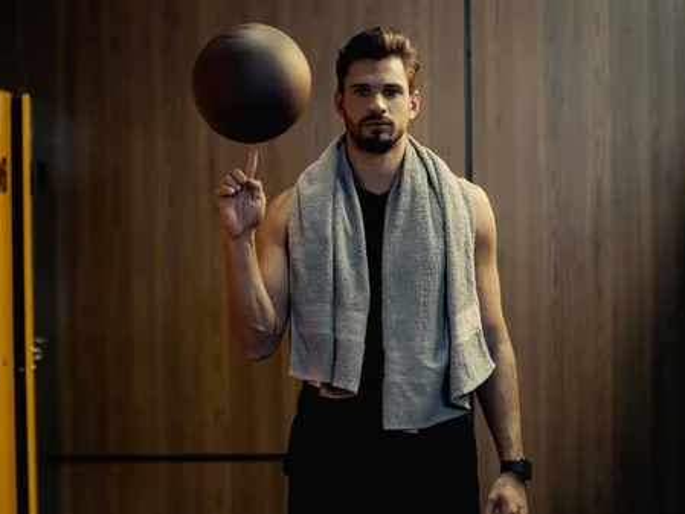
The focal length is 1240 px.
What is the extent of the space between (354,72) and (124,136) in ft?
5.64

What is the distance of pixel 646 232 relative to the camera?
4.17m

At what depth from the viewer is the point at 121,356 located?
419 cm

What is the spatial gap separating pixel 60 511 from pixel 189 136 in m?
1.34

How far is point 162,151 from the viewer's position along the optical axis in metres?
4.15

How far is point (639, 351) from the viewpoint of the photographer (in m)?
4.17

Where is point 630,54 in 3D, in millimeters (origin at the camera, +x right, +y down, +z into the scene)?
(965, -679, 4139)

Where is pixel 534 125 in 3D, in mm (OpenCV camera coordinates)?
(642, -438, 4136)

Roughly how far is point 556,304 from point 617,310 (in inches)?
8.2

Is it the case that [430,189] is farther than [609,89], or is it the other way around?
[609,89]

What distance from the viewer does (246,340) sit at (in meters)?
2.53

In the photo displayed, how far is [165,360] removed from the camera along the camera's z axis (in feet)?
13.7

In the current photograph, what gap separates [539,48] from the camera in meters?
4.12

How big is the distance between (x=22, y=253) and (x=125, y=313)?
0.55 m

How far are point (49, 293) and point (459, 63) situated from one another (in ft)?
5.09

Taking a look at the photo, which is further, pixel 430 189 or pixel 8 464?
pixel 8 464

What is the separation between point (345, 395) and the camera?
2.53 m

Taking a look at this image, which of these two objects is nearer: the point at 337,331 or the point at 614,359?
the point at 337,331

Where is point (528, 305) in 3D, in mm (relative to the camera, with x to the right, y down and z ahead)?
(624, 164, 4156)

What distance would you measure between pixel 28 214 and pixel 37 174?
189 mm

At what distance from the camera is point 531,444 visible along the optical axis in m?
4.17
